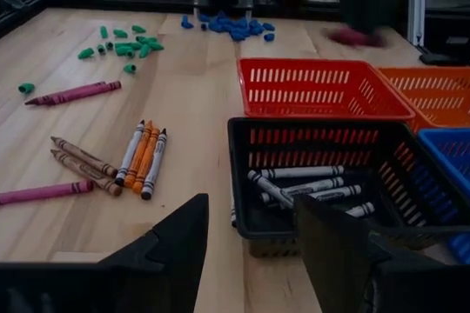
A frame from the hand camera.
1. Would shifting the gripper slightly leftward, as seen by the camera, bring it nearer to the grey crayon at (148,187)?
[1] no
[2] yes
[2]
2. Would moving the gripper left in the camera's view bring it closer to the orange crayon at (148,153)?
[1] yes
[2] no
[1]
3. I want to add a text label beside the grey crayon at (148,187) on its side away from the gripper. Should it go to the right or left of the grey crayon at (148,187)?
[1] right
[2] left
[2]
